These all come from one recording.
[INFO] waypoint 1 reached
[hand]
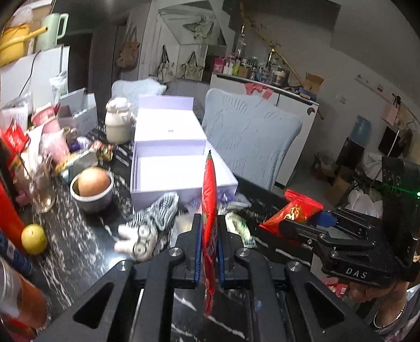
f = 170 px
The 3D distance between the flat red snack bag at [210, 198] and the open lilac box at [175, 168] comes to 370 mm.
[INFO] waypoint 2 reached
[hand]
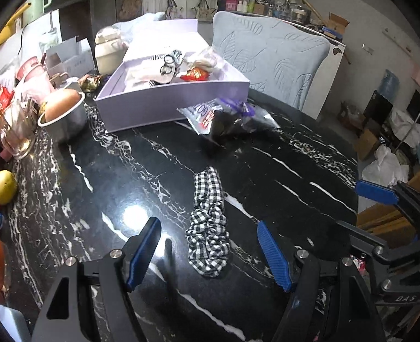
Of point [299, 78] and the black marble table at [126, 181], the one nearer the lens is the black marble table at [126, 181].
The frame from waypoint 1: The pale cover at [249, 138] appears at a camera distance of 694 mm.
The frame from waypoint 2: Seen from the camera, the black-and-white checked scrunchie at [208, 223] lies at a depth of 120 mm.
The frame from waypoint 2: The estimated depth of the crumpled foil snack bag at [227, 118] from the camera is 192 mm.
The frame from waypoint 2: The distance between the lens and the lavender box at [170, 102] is 213 mm.
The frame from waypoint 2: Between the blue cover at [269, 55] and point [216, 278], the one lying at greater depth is the blue cover at [269, 55].
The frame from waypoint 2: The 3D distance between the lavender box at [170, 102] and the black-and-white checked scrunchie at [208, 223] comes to 170 mm.
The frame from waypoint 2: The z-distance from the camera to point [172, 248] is 130 mm.
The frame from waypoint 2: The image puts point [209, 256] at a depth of 108 mm.
